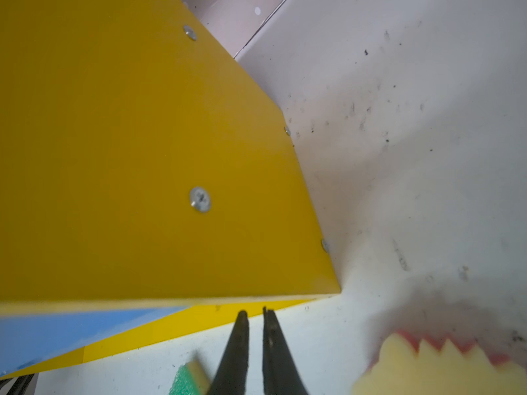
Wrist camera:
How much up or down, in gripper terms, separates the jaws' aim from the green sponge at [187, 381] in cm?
down 17.5

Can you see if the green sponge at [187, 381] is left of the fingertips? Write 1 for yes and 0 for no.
1

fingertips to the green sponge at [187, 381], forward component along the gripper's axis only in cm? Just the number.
6.1

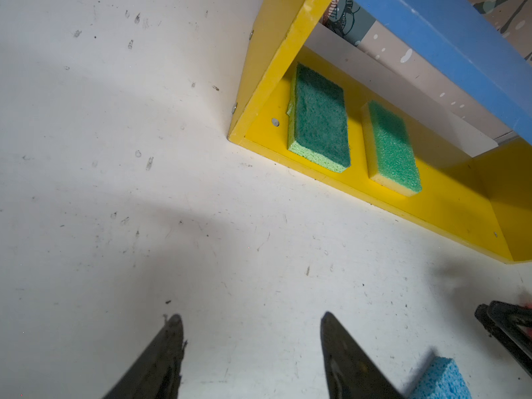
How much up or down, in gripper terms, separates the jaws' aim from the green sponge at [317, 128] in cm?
up 4.1

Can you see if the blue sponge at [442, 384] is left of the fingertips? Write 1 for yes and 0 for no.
0

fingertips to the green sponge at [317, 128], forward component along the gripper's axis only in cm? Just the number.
17.4

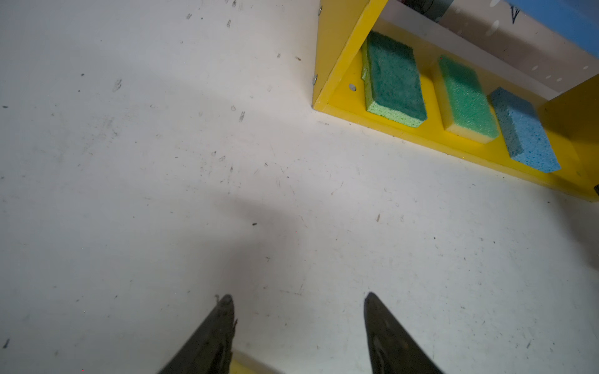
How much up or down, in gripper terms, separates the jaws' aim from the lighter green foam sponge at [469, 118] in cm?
up 3.7

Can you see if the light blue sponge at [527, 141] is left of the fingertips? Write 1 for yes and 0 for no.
0

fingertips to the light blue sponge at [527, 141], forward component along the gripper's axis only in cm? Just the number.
22.5

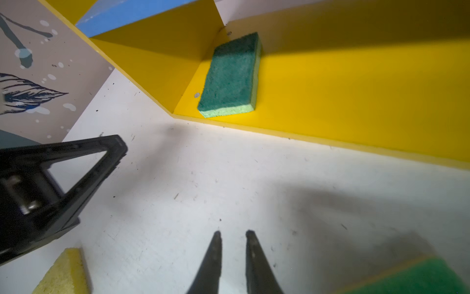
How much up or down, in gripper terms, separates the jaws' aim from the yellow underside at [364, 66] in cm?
up 8.0

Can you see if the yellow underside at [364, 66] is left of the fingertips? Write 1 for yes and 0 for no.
0

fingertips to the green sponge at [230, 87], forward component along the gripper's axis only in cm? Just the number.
14.5

